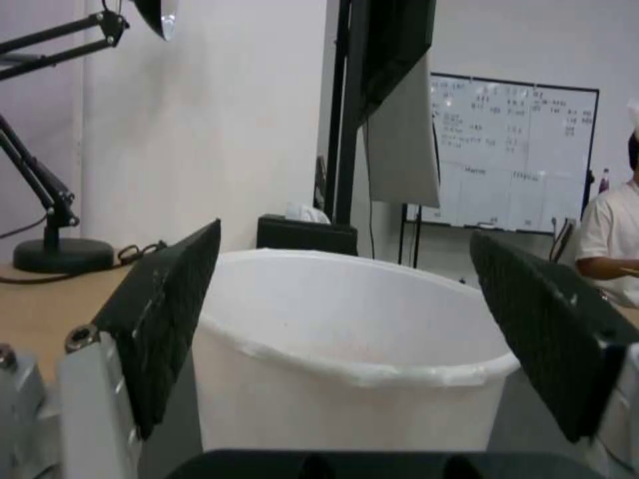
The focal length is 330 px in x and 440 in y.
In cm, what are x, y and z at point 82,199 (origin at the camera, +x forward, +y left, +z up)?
(72.9, 53.2, 6.9)

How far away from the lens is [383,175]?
1.94 m

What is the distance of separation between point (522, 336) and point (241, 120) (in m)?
0.72

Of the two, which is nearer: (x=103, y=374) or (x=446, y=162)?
(x=103, y=374)

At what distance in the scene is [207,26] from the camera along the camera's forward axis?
72.0 cm

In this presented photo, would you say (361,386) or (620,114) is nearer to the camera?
(361,386)

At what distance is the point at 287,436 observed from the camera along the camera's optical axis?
14.1cm

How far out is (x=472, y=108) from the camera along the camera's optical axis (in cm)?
268.6

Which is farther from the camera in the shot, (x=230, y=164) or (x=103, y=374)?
(x=230, y=164)

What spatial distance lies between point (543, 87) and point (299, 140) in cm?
283.8

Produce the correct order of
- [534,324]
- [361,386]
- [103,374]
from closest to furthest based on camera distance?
[103,374], [534,324], [361,386]

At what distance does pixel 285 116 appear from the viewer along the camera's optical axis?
74.4cm

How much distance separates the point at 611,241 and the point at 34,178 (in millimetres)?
2397

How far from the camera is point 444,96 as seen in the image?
2667mm

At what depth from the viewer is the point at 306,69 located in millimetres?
736

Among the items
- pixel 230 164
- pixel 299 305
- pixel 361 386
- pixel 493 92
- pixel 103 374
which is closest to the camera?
pixel 103 374

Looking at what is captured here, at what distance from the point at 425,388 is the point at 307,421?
0.165 feet

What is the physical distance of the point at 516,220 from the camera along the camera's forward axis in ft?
9.19

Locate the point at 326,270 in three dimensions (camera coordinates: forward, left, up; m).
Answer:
(0.335, -0.009, -0.023)

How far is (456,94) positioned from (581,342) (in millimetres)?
2958

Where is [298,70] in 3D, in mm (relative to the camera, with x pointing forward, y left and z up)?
(736, 44, 290)

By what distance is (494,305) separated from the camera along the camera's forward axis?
0.379 ft

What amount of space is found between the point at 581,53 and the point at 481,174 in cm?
110.6
